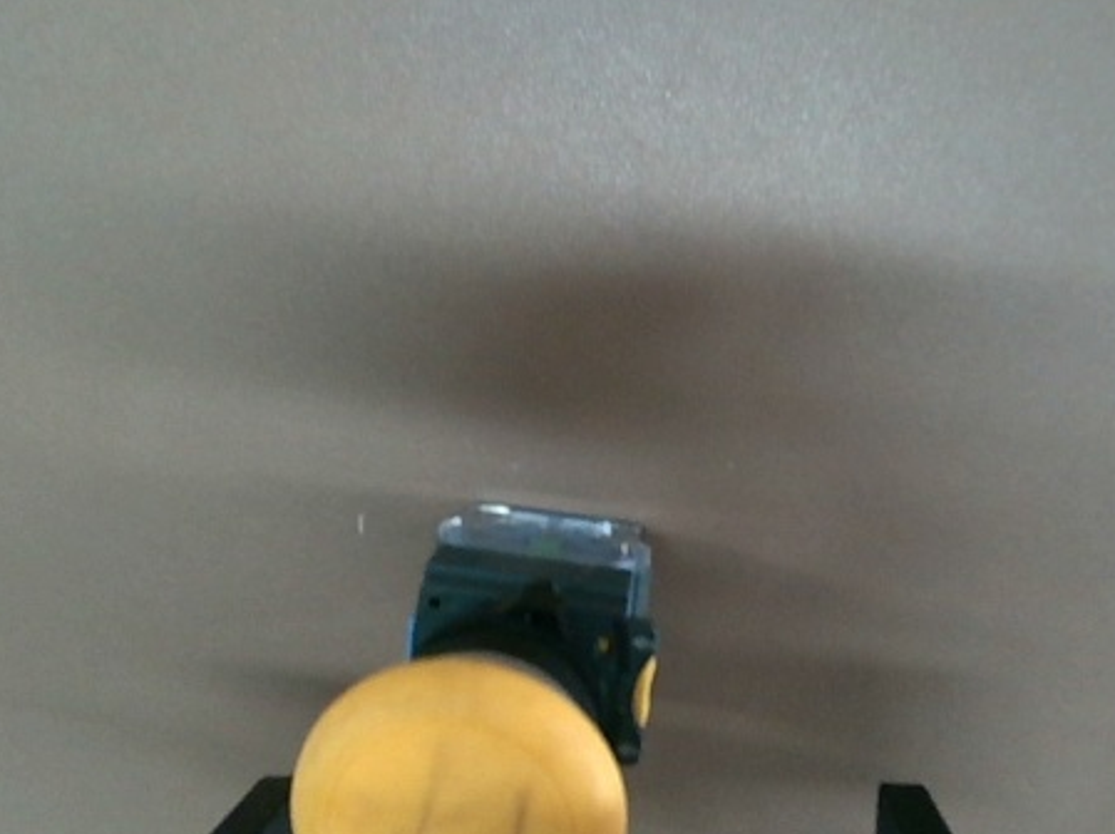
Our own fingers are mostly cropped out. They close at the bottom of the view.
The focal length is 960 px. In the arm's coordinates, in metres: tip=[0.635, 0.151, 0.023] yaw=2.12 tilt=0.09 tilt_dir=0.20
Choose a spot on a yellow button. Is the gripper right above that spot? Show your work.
Yellow button: at (463, 807)
Going straight down, the gripper lands at: (614, 735)
Offset right in the picture ≈ -0.011 m
Offset up in the picture ≈ 0.032 m (measured parallel to the ground, though from here the point appears below the landing spot)
Picture right, in the arm's axes = (cos(yaw), sin(yaw)) = (cos(2.12), sin(2.12)) = (-0.522, 0.853)
Picture up, in the arm's axes = (-sin(yaw), cos(yaw)) = (-0.853, -0.522)
Move = offset right * picture right + offset up * picture up = -0.011 * (-0.522, 0.853) + 0.032 * (-0.853, -0.522) = (-0.022, -0.026) m
Target = tip + move = (0.635, 0.151) + (-0.022, -0.026) = (0.613, 0.125) m
Length of the move = sqrt((-0.022)^2 + (-0.026)^2) = 0.034 m
Lined up (within 0.02 m)? 0.034 >= 0.02, so no
